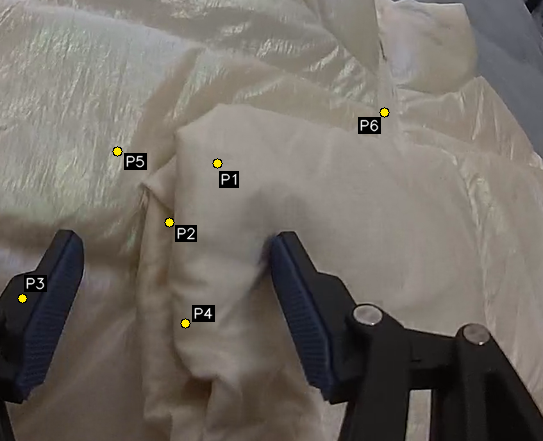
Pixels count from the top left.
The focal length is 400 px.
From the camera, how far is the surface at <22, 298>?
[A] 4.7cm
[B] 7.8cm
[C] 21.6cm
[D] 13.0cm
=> [B]
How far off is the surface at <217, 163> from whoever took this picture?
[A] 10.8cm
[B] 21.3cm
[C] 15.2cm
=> [C]
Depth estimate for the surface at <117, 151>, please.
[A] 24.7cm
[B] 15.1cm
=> [B]
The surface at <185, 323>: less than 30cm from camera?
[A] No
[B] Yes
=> [B]
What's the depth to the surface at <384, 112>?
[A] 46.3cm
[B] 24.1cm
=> [B]
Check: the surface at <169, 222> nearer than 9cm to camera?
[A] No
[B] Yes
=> [A]
